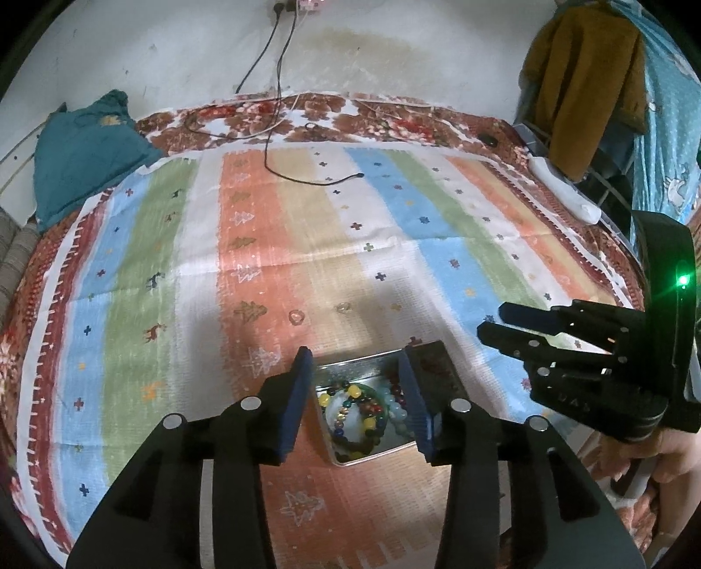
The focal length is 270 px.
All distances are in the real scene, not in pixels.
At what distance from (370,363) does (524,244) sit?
1.682ft

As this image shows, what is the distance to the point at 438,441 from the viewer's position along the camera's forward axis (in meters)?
0.066

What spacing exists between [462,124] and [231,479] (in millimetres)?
1270

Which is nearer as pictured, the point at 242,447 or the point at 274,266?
the point at 242,447

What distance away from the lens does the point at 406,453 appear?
0.793ft

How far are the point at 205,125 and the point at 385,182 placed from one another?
0.594m

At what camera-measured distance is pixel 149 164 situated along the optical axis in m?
0.484

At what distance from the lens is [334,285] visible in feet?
1.223

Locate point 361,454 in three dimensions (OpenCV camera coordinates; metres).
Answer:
(0.006, 0.168, 0.236)

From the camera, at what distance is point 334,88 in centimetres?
81.0

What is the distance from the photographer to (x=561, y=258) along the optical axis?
551 millimetres

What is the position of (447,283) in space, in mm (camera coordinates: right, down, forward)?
(146, -9, 409)

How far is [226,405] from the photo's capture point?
23.7cm

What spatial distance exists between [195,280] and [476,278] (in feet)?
1.447

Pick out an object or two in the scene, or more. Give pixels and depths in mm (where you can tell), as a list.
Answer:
- multicoloured bead bracelet (351, 414)
- teal cloth (88, 153)
- striped cloth (394, 228): 470 mm
- black cable (308, 183)
- open metal tin (377, 451)

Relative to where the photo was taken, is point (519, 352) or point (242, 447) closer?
point (242, 447)

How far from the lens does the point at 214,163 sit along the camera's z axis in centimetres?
52.0

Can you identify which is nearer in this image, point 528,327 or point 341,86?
point 528,327
